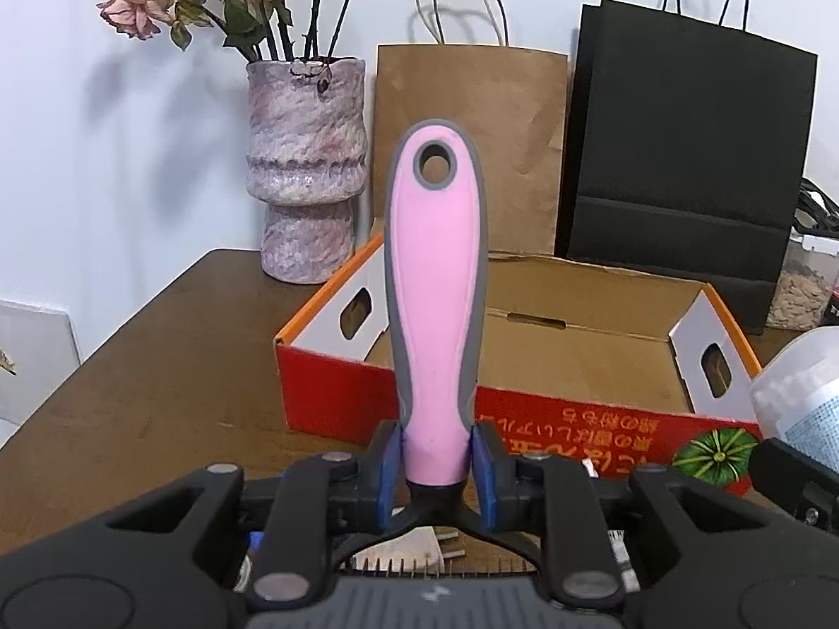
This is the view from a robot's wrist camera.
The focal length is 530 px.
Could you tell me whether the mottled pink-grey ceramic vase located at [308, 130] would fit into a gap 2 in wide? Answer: no
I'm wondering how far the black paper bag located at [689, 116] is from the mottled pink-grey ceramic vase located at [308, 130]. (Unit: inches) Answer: 14.4 in
